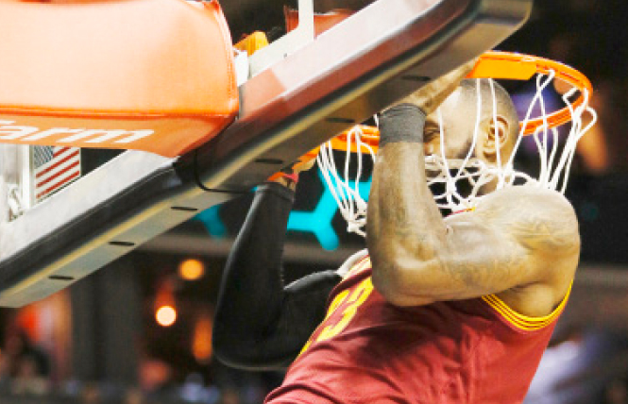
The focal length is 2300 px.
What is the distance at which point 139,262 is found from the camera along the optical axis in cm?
1319

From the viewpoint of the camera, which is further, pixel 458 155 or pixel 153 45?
pixel 458 155

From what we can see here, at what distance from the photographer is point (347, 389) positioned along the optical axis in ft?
15.4

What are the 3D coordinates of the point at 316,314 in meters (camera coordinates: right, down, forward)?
(0.01, 0.29, 5.83)

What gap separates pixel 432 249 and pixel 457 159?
847 mm

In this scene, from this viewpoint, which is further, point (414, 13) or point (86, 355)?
point (86, 355)

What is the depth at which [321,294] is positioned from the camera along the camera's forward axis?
5848 mm

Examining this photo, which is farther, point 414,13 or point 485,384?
point 485,384

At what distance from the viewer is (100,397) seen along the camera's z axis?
12424 mm

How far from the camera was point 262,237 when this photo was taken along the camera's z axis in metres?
5.68

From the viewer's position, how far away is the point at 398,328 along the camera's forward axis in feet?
15.7

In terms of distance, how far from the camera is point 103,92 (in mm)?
4134

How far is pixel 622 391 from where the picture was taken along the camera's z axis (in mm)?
12614

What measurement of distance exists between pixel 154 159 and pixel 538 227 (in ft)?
2.63

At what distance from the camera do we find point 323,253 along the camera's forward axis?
422 inches

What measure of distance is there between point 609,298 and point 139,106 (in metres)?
8.33

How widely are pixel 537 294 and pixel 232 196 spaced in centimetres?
69

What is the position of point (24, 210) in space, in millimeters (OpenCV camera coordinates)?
(-698, 19, 5533)

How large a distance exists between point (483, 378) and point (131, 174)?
854mm

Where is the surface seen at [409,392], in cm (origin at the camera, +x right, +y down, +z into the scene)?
(19, 39, 468)

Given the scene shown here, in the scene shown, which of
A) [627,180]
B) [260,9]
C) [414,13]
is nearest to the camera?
[414,13]

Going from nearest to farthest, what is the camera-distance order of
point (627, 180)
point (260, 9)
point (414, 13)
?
point (414, 13)
point (260, 9)
point (627, 180)

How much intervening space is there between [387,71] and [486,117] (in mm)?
1479
